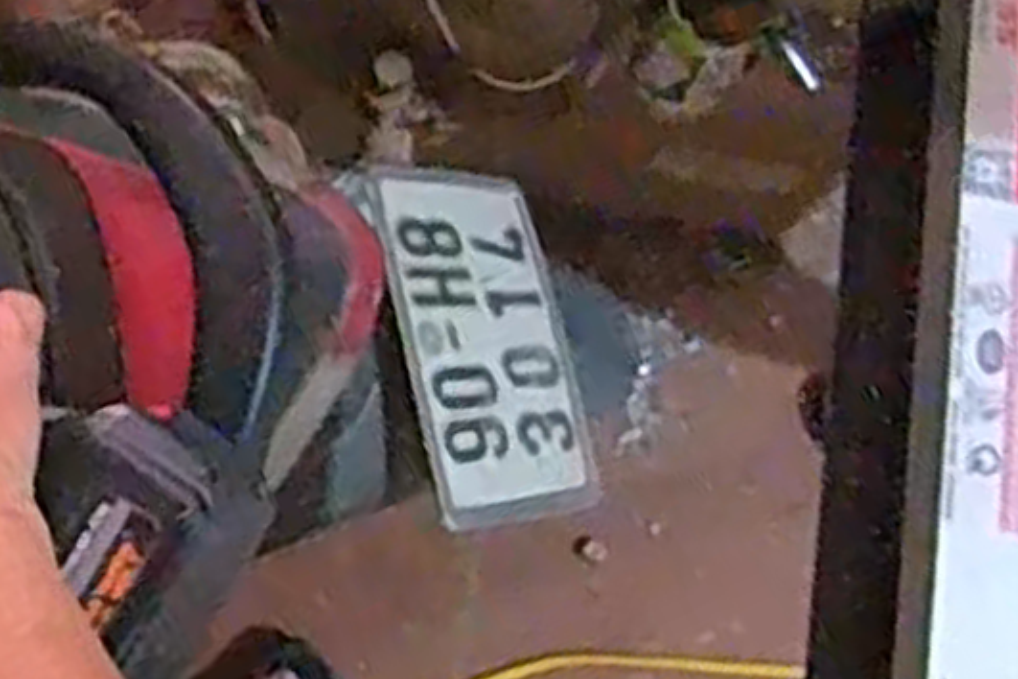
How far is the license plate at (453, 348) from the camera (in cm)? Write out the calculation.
Edge pixels: (420, 168), (533, 517)
Real span ≈ 20.2 cm
Span in the image = √((533 - 420)² + (517 - 168)²) = 367 px
Focal length ≈ 1440 px
Depth = focal length × real span / span in the image = 1440 × 20.2 / 367 = 79.3 cm
